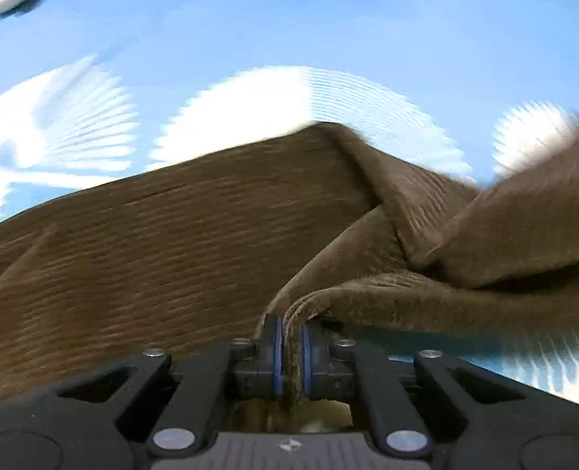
Looking at this photo, what's the depth of the spot at (418,127), in cm?

I'd estimate 34.0 cm.

For this image, determine the depth of the spot at (55,322). In cm, please.

I'd say 19.4 cm.

Tell me the distance from the camera to the spot at (135,123). In cm, please.

33.2 cm from the camera.

How far is the spot at (238,70) from me, looking through this camera, in cm?

Looks like 36.8 cm.

